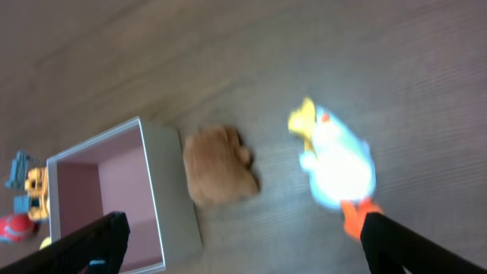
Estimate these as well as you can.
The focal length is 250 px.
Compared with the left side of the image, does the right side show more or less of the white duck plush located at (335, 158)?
more

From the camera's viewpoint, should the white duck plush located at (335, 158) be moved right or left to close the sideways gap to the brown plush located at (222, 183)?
left

